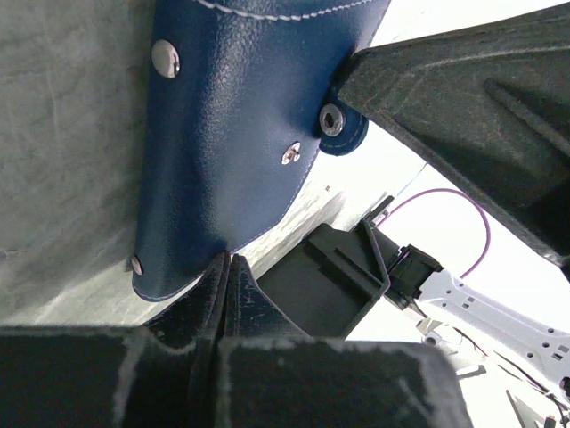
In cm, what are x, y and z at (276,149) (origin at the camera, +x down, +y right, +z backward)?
(-1.9, -0.3, -11.4)

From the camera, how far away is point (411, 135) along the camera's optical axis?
11.0 cm

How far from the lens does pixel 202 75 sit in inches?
2.87

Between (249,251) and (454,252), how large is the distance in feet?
2.46

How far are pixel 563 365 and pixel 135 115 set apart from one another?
474 millimetres

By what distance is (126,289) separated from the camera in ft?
0.46

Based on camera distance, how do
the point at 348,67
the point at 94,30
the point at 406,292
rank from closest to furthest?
the point at 94,30
the point at 348,67
the point at 406,292

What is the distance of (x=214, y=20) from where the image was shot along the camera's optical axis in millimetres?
68

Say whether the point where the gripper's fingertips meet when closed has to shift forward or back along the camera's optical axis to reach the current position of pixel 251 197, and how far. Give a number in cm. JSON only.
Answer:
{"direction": "back", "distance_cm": 2.3}

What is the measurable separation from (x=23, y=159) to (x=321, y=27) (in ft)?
0.23

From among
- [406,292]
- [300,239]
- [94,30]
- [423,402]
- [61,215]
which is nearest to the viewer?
[423,402]

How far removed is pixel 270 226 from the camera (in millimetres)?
162

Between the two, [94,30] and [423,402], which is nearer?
[423,402]

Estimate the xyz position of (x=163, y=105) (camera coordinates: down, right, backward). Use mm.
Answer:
(-23, -26, -79)

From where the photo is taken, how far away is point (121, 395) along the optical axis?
3.1cm

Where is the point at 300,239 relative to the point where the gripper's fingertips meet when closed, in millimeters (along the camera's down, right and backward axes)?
(3, 33, -183)

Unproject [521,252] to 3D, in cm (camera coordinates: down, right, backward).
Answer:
(7.5, 45.3, -78.3)

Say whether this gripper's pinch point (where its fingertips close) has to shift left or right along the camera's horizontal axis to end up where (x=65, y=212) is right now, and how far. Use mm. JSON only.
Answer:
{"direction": "left", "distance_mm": 32}

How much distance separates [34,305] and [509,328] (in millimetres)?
487

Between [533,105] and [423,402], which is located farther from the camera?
[533,105]

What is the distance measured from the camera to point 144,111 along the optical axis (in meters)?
0.09

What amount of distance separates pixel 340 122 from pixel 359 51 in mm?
20

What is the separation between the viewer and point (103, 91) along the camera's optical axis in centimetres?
7.5

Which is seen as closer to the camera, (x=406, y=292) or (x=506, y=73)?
(x=506, y=73)

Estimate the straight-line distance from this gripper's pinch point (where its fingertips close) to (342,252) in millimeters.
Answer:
196

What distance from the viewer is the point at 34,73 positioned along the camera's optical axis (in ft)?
0.20

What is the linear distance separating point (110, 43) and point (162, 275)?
74mm
